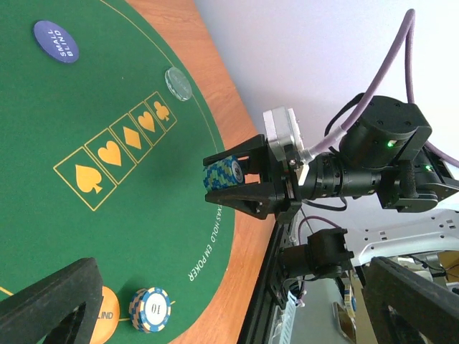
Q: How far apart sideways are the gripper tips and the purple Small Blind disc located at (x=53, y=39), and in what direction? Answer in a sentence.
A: To be in line with the purple Small Blind disc located at (x=53, y=39), the fingertips should slide 19.0 cm to the left.
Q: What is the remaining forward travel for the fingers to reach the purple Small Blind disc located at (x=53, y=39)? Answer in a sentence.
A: Along the gripper's pointing direction, the purple Small Blind disc located at (x=53, y=39) lies ahead of the fingertips by 25.5 cm.
